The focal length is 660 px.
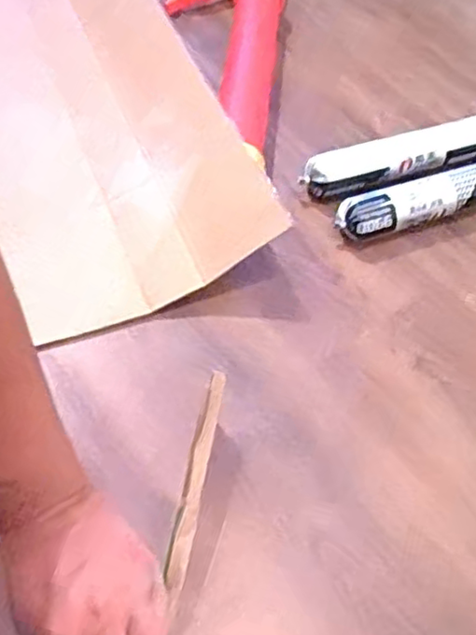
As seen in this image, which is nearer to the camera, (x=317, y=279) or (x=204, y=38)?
(x=317, y=279)

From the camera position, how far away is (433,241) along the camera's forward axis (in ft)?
2.202

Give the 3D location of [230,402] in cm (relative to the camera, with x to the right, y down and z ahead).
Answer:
(-0.6, 7.1, 56.6)

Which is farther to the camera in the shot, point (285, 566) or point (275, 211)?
point (275, 211)

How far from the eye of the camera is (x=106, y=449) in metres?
0.528

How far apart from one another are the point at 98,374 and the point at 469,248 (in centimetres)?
38.8

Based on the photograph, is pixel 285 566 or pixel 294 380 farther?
pixel 294 380

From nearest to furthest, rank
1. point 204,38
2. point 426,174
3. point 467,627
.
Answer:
point 467,627 < point 426,174 < point 204,38

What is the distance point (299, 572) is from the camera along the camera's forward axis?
48.9cm

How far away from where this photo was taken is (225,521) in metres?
0.504

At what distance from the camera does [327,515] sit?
0.511 m

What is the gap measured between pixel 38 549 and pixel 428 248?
0.455 metres

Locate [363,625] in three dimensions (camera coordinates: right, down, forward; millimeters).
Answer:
(89, 216, 473)

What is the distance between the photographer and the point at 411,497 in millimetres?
516

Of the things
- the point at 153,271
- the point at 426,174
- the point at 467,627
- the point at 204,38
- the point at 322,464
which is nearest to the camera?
the point at 467,627

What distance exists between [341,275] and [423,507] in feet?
0.767

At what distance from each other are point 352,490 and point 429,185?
0.321m

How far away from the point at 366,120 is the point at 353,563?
52.1 cm

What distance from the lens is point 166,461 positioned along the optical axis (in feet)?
1.731

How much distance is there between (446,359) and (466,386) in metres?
0.030

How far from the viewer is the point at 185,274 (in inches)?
23.77

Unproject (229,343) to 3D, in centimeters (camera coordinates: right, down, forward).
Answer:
(-0.8, 2.3, 59.5)

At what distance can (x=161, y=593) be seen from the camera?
42.4 cm
